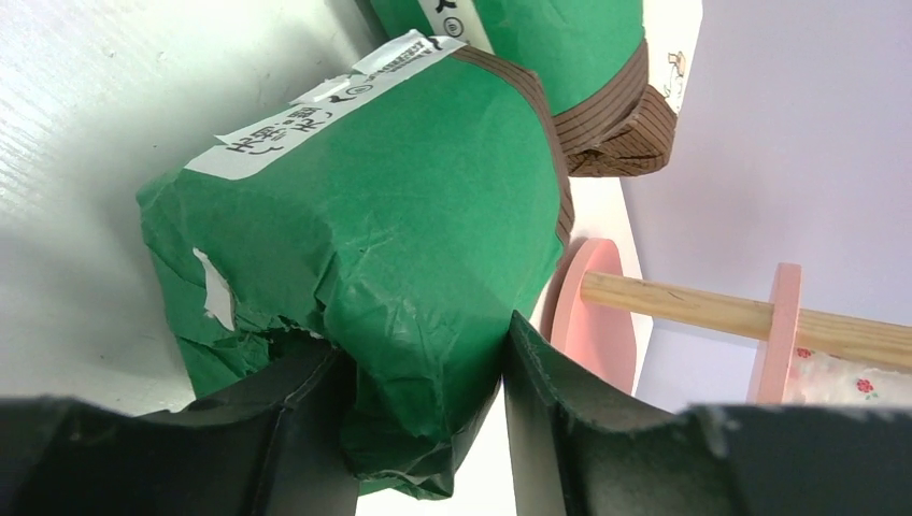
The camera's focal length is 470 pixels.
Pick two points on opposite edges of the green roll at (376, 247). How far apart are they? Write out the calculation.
Real size ≈ 8.8 cm
Edge pixels: (191, 161), (512, 310)
Size in pixels = sqrt((512 - 191)^2 + (310 - 161)^2) = 354 px
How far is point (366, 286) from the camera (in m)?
0.094
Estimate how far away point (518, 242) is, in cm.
13.1
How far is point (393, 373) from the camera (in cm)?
9.9
